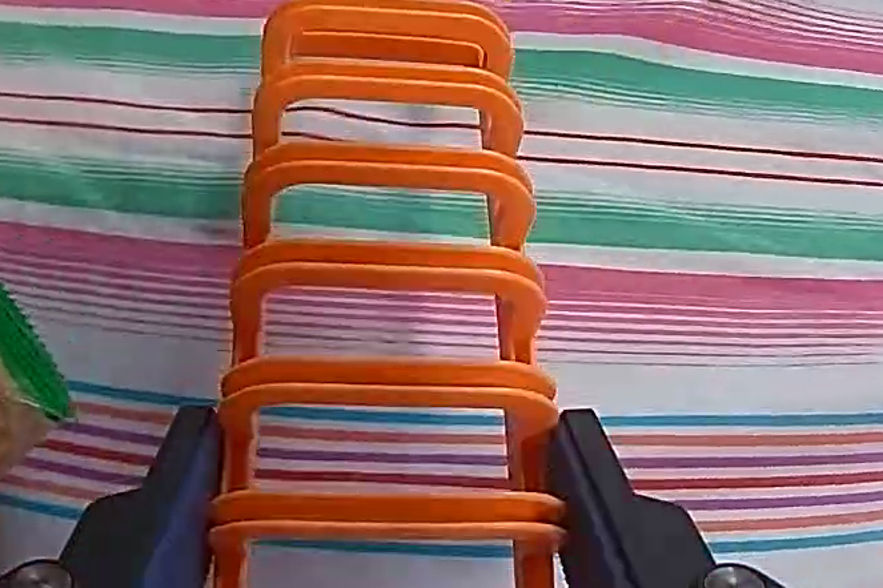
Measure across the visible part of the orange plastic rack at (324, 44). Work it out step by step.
True size ≈ 4.8 cm
Edges: (226, 377), (551, 379)
Size in pixels = √((551 - 226)² + (379 - 377)²) = 325 px
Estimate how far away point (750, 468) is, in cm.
17.5
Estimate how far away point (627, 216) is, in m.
0.203
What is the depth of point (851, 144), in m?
0.211
